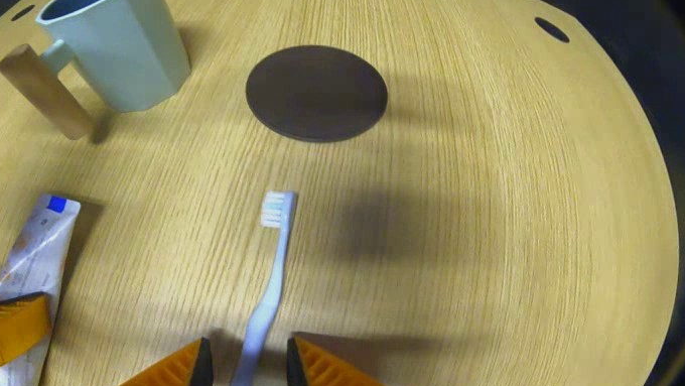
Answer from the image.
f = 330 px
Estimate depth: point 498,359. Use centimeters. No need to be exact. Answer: 13 centimeters.
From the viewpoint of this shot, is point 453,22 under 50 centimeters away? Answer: Yes.
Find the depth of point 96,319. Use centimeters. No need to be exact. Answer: 11 centimeters.
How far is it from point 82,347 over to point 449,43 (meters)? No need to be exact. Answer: 0.34 meters.
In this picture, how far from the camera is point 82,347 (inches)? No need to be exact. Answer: 4 inches.
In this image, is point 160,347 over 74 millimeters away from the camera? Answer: Yes.
